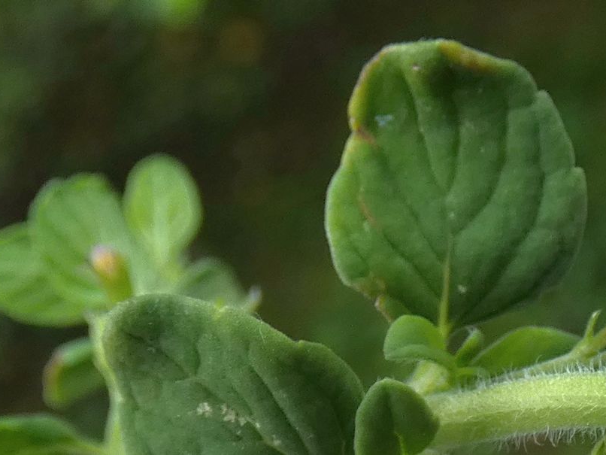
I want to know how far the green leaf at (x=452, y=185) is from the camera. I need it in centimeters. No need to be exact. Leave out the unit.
8
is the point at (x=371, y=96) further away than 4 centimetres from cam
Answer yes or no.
Yes
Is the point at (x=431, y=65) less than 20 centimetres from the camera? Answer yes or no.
Yes
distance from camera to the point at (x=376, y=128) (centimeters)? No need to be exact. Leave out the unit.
8
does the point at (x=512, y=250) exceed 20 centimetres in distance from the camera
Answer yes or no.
No
